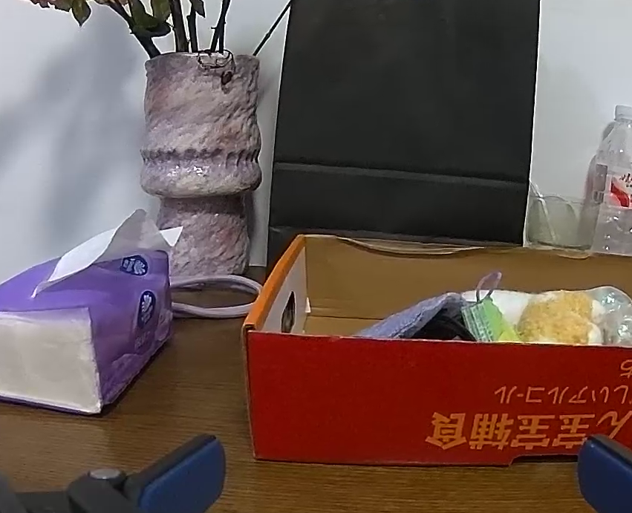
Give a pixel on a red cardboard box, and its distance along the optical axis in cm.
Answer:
[523,398], 24.3 cm

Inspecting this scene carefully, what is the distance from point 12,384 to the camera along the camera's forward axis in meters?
0.30

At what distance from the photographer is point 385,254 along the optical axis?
18.19 inches

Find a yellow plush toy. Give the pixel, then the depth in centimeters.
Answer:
(553, 315), 31.9 centimeters

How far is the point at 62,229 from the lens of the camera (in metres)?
0.72

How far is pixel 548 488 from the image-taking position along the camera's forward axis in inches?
9.25

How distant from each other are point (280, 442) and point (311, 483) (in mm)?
26

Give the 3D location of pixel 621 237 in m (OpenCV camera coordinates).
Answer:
(0.348, -0.028, 0.569)

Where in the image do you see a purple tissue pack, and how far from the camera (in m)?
(72,326), 0.288 m

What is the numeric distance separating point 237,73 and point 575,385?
0.45 metres

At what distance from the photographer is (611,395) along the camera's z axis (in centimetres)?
23.9

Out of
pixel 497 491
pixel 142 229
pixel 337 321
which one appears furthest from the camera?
pixel 337 321

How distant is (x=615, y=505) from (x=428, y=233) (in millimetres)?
440

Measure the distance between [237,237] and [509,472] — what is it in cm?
41.5

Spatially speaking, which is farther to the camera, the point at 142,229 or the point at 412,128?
the point at 412,128

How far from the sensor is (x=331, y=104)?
0.53 metres

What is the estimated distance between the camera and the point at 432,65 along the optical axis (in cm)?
51.4

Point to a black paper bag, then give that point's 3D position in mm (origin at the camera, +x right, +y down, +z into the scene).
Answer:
[406,116], at (85, -137, 525)

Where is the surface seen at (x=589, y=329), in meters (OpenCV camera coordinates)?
(0.163, 0.042, 0.302)

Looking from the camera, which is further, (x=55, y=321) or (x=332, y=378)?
(x=55, y=321)

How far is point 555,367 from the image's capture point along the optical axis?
237 mm
